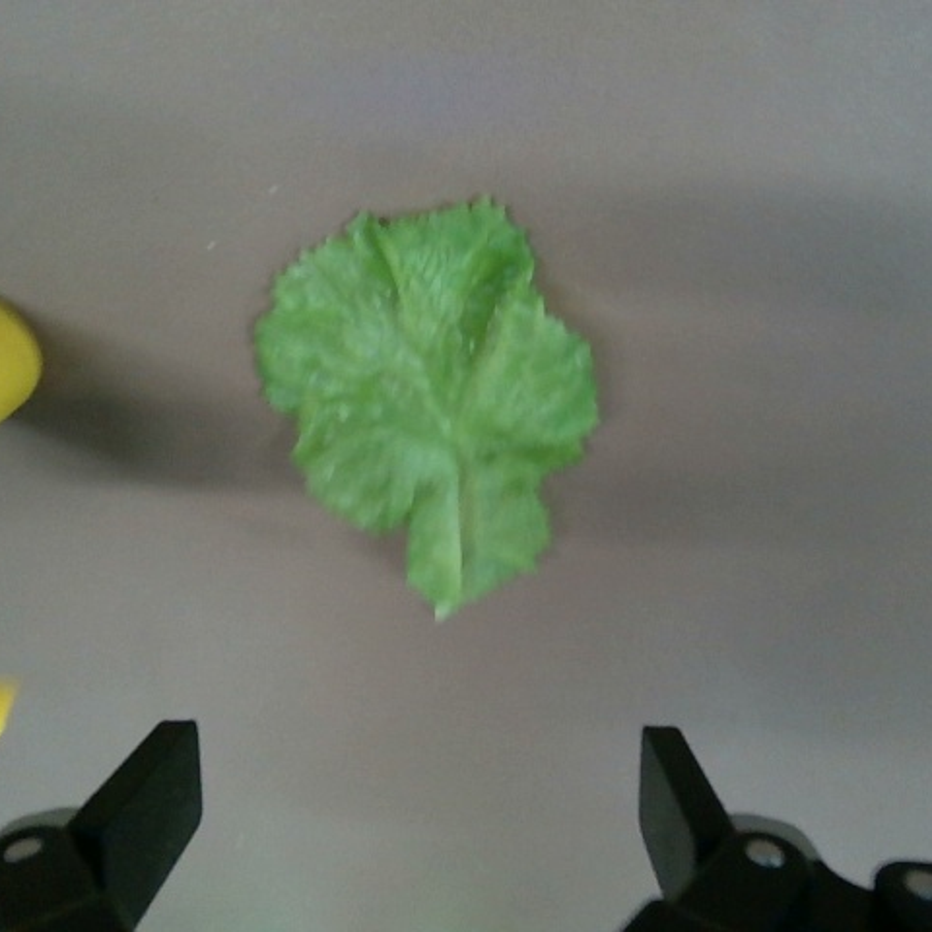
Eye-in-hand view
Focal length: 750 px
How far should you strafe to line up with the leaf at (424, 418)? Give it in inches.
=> 0.3 inches left
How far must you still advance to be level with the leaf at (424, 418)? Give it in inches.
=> 4.4 inches
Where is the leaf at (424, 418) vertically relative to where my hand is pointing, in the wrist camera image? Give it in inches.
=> 2.6 inches up
